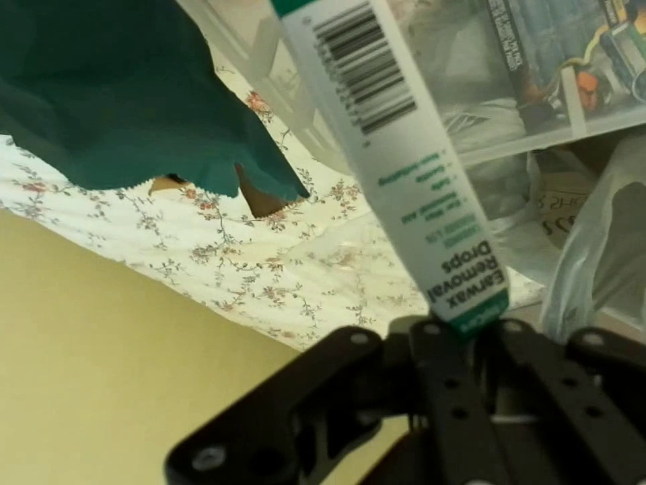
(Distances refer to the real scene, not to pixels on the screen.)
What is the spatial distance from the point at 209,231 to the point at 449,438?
0.66 metres

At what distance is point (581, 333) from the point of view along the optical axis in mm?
119

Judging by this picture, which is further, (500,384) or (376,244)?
(376,244)

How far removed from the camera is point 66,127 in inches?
8.13

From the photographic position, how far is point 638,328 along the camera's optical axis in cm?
30.6

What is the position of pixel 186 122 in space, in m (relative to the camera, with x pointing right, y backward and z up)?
(-0.060, -0.225, 0.053)

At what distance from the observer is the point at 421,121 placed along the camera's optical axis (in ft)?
0.39

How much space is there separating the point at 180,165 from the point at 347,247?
526 mm

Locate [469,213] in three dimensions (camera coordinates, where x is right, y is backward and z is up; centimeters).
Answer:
(3.8, -12.4, 0.7)

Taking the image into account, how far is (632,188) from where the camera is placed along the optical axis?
0.961 ft

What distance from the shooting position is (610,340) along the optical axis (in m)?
0.11

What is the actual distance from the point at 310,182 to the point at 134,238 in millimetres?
288

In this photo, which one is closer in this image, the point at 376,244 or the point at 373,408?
the point at 373,408

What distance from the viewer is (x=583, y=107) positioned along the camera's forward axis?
34.3 centimetres

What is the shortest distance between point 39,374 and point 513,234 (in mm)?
796

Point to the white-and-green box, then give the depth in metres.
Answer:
(393,162), 0.121 metres

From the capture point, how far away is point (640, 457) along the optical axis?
2.81 inches

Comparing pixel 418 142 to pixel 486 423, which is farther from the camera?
pixel 418 142
